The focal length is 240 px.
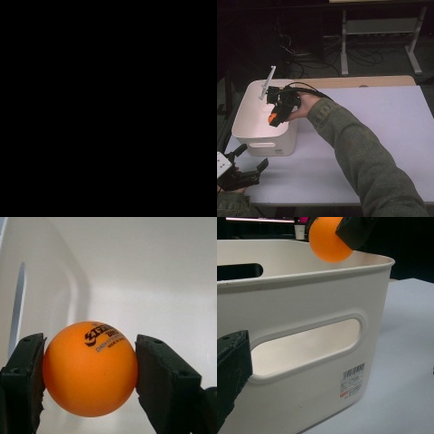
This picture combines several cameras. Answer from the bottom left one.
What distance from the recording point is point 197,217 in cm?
21.4

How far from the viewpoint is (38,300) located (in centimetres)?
22.4

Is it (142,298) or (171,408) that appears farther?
(142,298)

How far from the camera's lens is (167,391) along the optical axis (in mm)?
71

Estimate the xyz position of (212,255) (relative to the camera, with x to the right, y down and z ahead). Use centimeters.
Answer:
(9.9, -6.8, 25.7)

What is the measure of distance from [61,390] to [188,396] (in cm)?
3.8

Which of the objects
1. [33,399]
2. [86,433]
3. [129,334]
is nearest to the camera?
[33,399]

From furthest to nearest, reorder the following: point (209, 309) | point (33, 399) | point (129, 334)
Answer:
1. point (209, 309)
2. point (129, 334)
3. point (33, 399)

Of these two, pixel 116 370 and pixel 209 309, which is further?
pixel 209 309

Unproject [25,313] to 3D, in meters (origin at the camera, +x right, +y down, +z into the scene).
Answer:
(-0.068, -0.010, 0.190)

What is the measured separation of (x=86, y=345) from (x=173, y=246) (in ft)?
0.65

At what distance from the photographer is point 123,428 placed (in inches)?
9.74

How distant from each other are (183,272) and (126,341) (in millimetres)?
217

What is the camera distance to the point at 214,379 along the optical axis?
0.934ft

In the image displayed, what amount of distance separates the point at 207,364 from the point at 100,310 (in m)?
0.13

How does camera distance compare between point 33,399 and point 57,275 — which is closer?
point 33,399

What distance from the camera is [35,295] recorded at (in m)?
0.21

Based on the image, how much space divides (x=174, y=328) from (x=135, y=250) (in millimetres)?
105

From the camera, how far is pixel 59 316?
27.4cm

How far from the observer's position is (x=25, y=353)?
0.08 metres

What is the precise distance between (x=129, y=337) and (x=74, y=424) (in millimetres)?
114

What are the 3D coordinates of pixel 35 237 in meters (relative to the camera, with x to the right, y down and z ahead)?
(-0.058, -0.071, 0.187)

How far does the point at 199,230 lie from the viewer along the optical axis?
22.7cm
